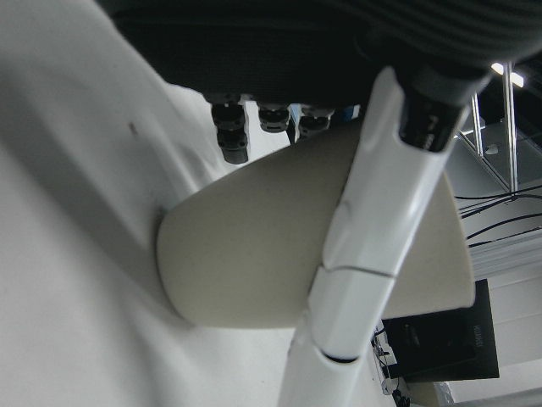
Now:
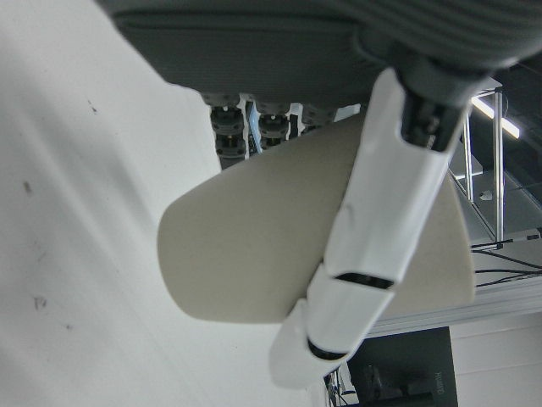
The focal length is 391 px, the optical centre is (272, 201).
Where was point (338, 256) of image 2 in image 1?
moved
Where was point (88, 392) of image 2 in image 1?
[224, 360]
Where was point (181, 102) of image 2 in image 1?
hidden
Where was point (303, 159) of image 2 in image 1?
moved
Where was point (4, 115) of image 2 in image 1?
[97, 42]
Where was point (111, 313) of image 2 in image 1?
hidden
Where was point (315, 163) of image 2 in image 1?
moved
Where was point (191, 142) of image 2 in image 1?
hidden
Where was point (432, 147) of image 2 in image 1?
on the gripper
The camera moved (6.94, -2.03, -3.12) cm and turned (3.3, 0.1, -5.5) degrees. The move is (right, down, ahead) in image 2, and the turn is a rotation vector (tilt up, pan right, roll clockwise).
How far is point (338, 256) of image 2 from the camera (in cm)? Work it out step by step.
Same point in image 1: it moved, so can't triangulate
Estimated depth ≈ 9.1 cm
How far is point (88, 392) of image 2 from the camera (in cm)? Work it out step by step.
Same point in image 1: (224, 360)
Lens distortion: small
Corrected for the turn = (224, 360) rotated by (-3.3, -0.1, 5.5) degrees = (206, 381)
Shift in x = 206 − 88 = 118 px
Pixels from centre = 206 − 272 = -66 px
Depth = (focal length × move right − pixels from centre × move ahead) ÷ shift = (391 × 6.94 − (-66) × (-3.12)) ÷ 118 = (2713.54 − 205.92) ÷ 118 = 2507.62 ÷ 118 = 21.3 cm
